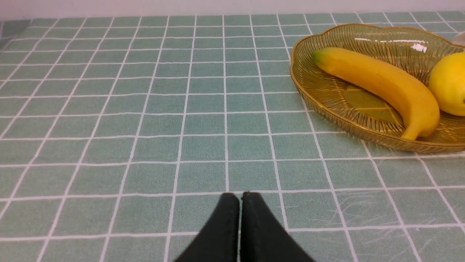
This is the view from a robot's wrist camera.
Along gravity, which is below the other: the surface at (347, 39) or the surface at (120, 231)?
the surface at (120, 231)

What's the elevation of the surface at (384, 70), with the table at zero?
about 3.0 cm

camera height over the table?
about 22.3 cm

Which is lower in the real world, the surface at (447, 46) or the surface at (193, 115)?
the surface at (193, 115)

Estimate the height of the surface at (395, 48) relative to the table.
about 1.8 cm

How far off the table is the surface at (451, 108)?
about 1.6 cm

